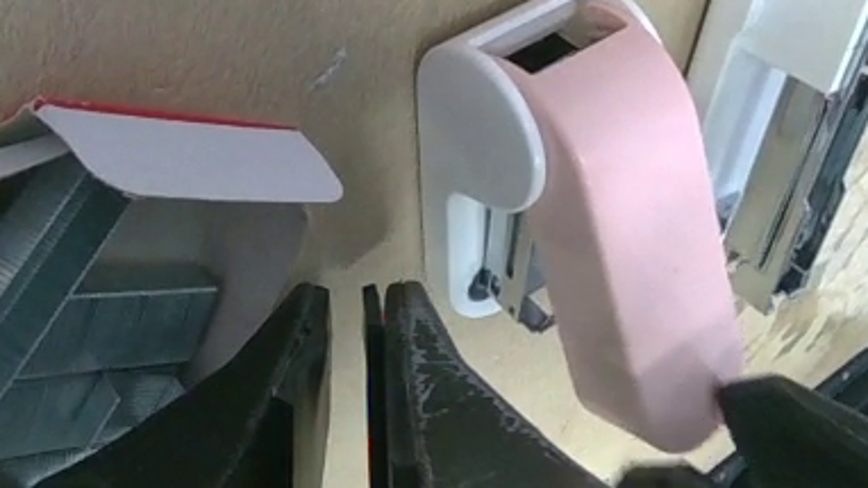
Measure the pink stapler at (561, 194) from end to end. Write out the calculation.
True size: about 6.3 cm
Edges: (522, 6), (610, 422)
Apparent size = sqrt((610 - 522)^2 + (422 - 6)^2) = 425 px
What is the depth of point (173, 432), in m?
0.086
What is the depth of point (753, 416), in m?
0.138
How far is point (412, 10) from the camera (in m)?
0.136
